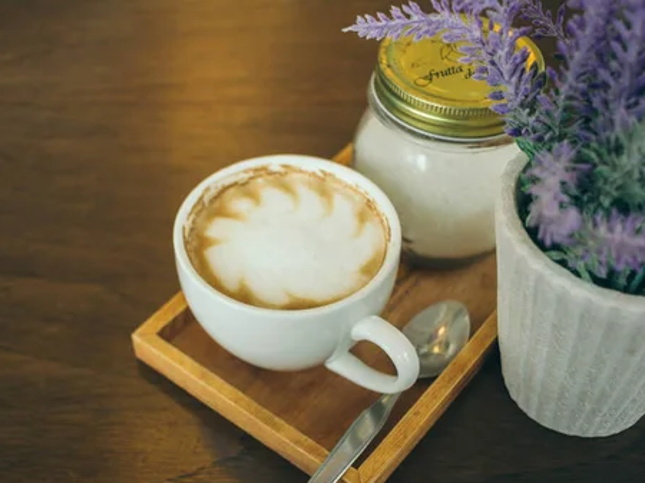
Hey, how wide's the glass jar at pixel (x=436, y=149), in m? Round it. Reply in plain English.
=> Looks like 0.07 metres.
Hey, how wide's the white coffee cup at pixel (x=303, y=324), in m? Round it. Reply in plain English.
=> Looks like 0.09 metres.
how far between the glass jar at pixel (x=436, y=149) and the white coffee cup at pixel (x=303, y=324)
(in m) Round it. Reply in plain English.
=> I'd say 0.11 metres.
How far is the metal spoon at pixel (x=433, y=359) from me, looking through this camera, in m? Round it. Reply in plain English.
=> About 0.63 metres from the camera.
Compute the real length of the glass jar at pixel (x=436, y=149). (in m) Round it. Reply in plain English.
=> I'd guess 0.10 metres.
